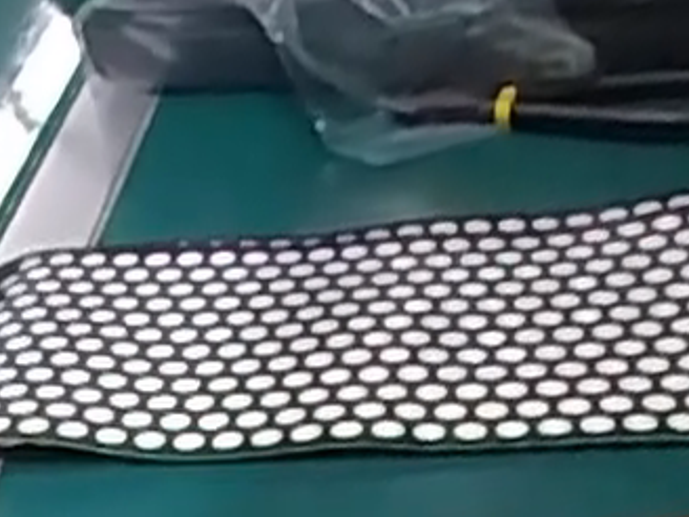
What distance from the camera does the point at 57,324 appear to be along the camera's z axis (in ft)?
1.866

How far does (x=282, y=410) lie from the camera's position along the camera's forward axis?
518mm

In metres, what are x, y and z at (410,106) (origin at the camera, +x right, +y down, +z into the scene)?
(0.029, -0.066, 0.715)

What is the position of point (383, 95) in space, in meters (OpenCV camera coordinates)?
(0.017, -0.073, 0.741)

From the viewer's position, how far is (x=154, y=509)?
496 mm

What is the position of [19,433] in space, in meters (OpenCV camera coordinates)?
(-0.102, 0.055, 0.508)

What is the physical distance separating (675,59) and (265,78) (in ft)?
0.606

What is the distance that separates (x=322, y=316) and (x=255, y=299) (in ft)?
0.100

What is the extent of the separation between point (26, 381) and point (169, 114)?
0.255 m

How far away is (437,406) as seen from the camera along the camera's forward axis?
51.4cm

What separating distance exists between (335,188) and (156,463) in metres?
0.204

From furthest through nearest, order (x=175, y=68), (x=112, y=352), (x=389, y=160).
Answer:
(x=175, y=68) > (x=389, y=160) > (x=112, y=352)

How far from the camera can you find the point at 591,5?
71.1 centimetres

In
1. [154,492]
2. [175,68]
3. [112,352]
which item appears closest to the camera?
[154,492]

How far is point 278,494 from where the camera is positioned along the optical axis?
496 mm

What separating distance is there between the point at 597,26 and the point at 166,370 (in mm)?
269

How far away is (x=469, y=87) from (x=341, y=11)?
0.225 feet

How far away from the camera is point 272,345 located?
558mm

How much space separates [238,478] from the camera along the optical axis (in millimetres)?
501

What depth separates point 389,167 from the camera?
0.671 meters

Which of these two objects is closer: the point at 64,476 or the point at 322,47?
the point at 64,476

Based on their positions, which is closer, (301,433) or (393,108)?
(301,433)

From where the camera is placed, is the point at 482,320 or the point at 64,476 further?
the point at 482,320
